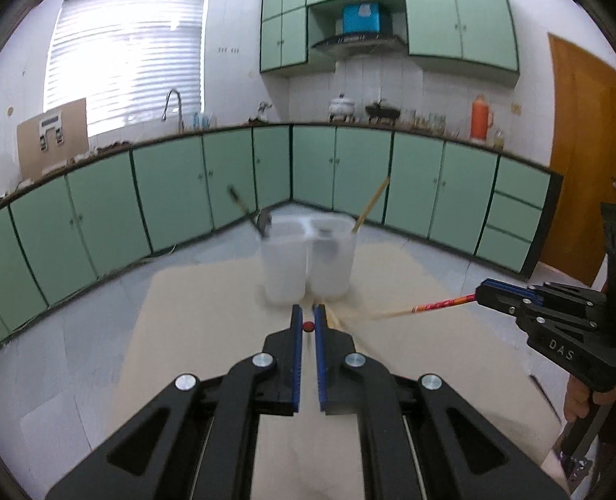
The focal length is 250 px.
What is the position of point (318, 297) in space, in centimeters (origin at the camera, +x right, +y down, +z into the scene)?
(1.8, 7.8, 40.6)

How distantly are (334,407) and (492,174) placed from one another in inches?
63.22

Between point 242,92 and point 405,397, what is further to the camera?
point 242,92

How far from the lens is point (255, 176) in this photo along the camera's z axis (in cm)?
188.0

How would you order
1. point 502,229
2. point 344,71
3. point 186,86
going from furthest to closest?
point 344,71 → point 186,86 → point 502,229

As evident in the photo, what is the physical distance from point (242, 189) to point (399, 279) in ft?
5.264

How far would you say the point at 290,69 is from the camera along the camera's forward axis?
6.466 feet

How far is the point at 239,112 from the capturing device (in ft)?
6.829

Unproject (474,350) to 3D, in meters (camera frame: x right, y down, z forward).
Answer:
(0.247, 0.147, 0.284)

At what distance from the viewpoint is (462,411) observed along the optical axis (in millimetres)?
47

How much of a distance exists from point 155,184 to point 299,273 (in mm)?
1342

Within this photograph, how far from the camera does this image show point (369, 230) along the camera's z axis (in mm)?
1807

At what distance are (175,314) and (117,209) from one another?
47.90 inches

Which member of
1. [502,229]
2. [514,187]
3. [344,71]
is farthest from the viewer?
[344,71]

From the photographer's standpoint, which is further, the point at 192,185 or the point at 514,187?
the point at 192,185

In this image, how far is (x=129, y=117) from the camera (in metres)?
1.314

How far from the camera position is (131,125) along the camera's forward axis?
1356mm

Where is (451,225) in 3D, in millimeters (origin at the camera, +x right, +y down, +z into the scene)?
(951, -166, 1440)

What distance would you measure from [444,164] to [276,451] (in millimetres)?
1614

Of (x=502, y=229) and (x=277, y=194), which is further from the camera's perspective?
(x=277, y=194)

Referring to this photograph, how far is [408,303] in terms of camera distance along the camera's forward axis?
0.387 m

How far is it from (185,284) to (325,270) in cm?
26.7

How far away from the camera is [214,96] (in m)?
1.817
